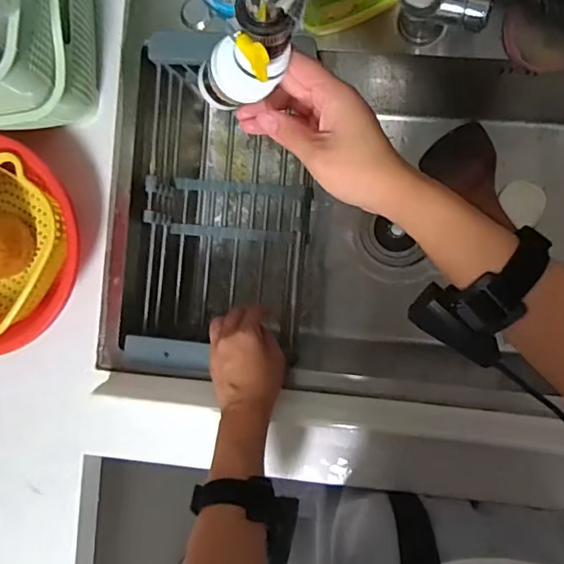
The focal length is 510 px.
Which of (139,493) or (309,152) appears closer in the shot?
(309,152)

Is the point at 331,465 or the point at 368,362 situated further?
the point at 368,362

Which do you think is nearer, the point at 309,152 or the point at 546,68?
the point at 309,152

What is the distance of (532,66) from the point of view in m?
0.52

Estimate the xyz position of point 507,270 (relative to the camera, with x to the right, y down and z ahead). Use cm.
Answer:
(14.7, -0.8, 31.8)

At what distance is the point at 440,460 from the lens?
0.57 metres

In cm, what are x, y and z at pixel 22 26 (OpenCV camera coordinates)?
(-21.4, -21.5, 45.2)

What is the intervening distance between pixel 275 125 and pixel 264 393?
26.3 cm

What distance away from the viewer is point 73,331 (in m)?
0.64

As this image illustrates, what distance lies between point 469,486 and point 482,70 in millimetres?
539

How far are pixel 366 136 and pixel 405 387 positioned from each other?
0.35m

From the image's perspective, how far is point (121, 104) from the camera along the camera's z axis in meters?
0.61

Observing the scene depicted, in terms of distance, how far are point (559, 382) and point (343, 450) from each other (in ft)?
0.99

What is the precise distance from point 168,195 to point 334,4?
303 mm

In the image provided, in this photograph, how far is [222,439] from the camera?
491 mm

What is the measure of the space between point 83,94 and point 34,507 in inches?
18.90

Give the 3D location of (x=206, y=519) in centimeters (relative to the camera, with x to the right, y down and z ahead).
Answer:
(-5.8, 19.3, 43.5)

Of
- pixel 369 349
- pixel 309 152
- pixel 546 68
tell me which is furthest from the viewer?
pixel 369 349

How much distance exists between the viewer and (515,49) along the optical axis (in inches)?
20.30

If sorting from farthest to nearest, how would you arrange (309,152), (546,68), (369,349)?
(369,349)
(546,68)
(309,152)

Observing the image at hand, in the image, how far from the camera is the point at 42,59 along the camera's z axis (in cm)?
48.8

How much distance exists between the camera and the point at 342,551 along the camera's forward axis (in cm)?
49.0

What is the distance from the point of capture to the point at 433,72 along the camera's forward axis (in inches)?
27.82
